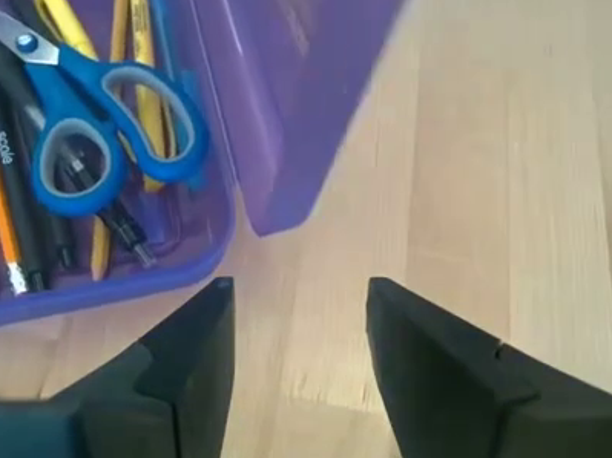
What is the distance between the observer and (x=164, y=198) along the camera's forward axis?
0.693ft

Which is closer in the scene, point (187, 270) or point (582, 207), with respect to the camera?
point (187, 270)

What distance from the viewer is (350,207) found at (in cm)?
23.6

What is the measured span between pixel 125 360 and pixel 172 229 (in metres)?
0.149

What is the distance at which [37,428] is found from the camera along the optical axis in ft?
0.104

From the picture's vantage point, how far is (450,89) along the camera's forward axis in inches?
10.62

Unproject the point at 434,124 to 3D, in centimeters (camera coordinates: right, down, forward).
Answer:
(6.4, -5.3, 26.0)

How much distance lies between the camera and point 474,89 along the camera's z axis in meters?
0.272

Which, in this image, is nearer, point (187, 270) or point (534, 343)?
point (187, 270)

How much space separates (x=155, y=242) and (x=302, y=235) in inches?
2.59

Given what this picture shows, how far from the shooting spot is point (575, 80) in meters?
0.283

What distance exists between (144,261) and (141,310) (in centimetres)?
2.1

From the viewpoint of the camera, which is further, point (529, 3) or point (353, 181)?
point (529, 3)

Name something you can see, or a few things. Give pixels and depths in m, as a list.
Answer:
- blue-handled scissors (89, 115): 0.189 m

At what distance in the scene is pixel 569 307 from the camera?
0.765 ft

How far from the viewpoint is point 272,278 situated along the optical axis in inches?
8.58

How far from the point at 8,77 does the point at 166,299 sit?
0.396 feet

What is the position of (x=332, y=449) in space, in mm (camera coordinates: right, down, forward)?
(9, 86, 196)
